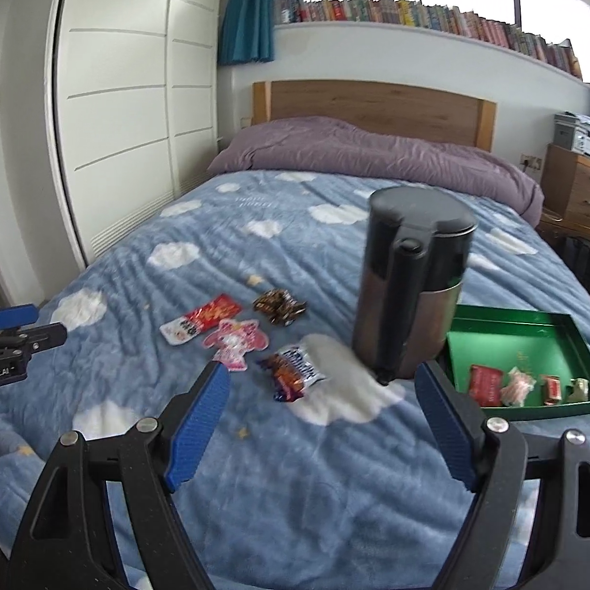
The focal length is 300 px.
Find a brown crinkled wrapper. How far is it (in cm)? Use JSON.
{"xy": [280, 305], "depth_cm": 45.8}
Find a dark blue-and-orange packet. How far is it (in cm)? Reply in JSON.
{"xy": [295, 370], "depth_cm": 36.6}
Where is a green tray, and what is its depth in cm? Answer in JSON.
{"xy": [501, 343], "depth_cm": 44.1}
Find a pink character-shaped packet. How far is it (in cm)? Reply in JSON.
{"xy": [236, 343], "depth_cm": 42.7}
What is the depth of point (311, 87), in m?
1.579
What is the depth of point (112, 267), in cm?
62.3
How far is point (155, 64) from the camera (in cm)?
99.3
